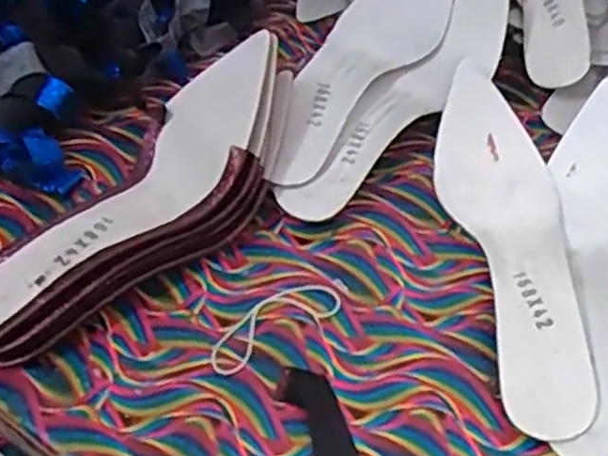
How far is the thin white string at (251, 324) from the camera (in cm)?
46.2
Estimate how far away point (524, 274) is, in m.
0.461
